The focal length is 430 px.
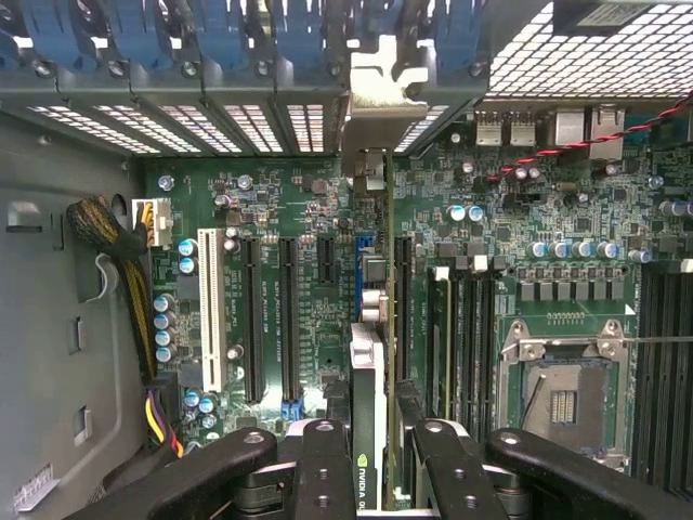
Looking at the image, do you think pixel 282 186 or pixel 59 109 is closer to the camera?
pixel 59 109

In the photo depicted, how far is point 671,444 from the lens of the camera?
0.25 meters

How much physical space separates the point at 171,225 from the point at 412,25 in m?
0.16

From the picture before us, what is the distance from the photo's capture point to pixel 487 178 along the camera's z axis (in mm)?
216

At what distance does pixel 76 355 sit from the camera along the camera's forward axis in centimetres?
17.5

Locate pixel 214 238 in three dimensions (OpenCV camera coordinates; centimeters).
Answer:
(-6.7, -1.4, 21.9)

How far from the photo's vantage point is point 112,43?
11.4 centimetres

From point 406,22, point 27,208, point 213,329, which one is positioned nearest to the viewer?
point 406,22

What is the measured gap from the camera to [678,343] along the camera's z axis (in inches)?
9.67

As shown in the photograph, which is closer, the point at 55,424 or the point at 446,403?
the point at 55,424

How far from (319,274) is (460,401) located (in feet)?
0.36

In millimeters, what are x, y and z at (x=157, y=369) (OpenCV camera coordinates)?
(-103, 57, 233)

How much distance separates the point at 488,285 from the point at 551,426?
9.2 centimetres

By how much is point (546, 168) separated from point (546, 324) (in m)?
0.09

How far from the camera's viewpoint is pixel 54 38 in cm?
10.6

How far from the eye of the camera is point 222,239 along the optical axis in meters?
0.23

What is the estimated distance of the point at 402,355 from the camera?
0.779 ft

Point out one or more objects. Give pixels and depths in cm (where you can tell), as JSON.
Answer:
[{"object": "gpu", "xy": [370, 368]}, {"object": "motherboard", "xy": [313, 217], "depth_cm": 23.2}, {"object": "bright metal bracket", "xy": [381, 87], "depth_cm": 12.3}]
